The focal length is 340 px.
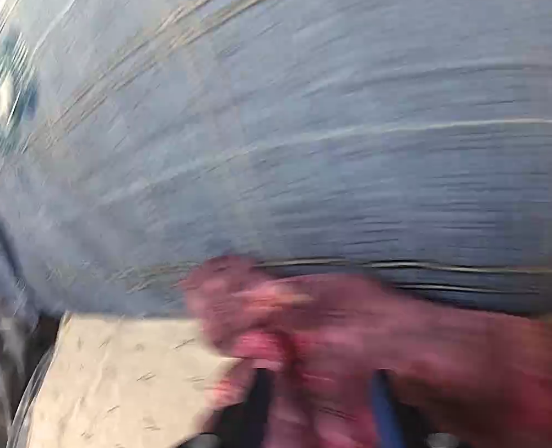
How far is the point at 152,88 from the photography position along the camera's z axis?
0.201m

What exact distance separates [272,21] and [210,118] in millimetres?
70

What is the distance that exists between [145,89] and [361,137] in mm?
145

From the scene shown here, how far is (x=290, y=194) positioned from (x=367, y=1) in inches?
4.52

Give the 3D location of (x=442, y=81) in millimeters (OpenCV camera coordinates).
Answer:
(69, -66, 127)

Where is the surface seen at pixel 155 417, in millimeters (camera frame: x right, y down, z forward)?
(-111, 161, 246)

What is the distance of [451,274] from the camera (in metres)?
0.171

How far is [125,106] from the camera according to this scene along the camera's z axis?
218 mm

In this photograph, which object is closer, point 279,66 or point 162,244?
point 279,66

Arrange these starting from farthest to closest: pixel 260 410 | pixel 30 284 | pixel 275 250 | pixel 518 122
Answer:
pixel 30 284 > pixel 275 250 > pixel 518 122 > pixel 260 410

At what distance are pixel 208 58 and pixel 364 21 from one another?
0.088m

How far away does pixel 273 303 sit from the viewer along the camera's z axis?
19.0 cm

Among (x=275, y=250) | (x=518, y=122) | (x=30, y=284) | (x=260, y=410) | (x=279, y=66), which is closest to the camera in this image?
(x=260, y=410)

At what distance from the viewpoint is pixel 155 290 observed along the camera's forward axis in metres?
0.313

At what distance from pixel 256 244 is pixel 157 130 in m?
0.106

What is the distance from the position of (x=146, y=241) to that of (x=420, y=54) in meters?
0.249

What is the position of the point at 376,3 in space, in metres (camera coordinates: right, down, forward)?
(0.039, -0.101, 0.122)

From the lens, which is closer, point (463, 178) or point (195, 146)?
point (463, 178)

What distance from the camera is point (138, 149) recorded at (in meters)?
0.233

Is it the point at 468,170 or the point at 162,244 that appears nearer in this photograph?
the point at 468,170

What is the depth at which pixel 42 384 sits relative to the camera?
38.3 centimetres

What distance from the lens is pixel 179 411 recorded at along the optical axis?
0.784 ft

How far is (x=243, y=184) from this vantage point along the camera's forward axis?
20.7 cm
